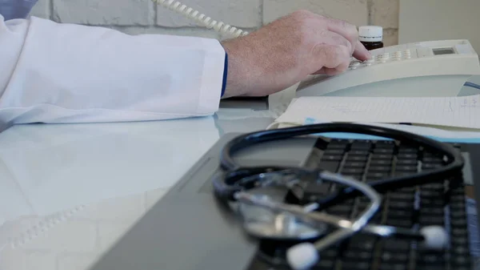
shallower of the spot at (230, 70) and the black keyboard key located at (399, 223) = black keyboard key located at (399, 223)
more distant of the spot at (182, 66) / the stethoscope chest piece = spot at (182, 66)
the stethoscope binaural tube located at (346, 127) camera range (mm) = 747
